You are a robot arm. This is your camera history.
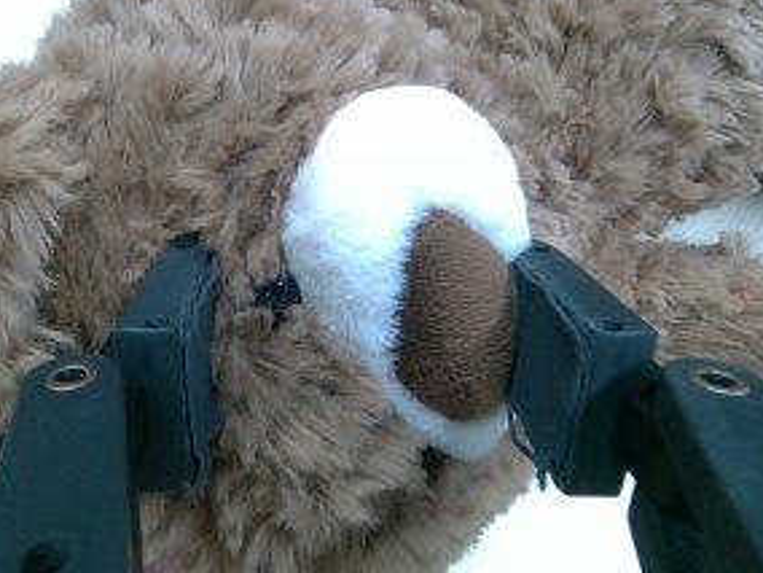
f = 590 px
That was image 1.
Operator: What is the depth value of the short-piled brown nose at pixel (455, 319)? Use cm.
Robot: 9.2
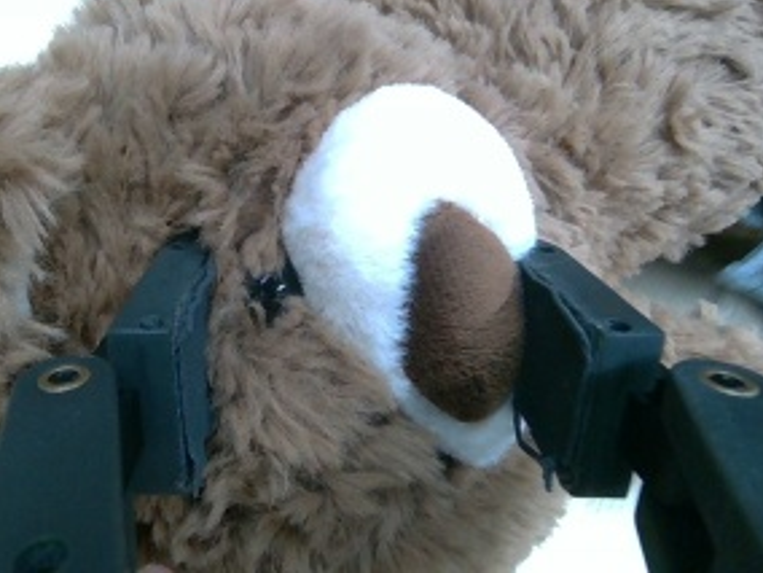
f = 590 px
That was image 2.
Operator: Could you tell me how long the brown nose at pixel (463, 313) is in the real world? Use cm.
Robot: 3.5
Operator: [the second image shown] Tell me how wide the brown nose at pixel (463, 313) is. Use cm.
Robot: 1.8
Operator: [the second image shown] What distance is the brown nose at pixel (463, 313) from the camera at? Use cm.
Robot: 9.6
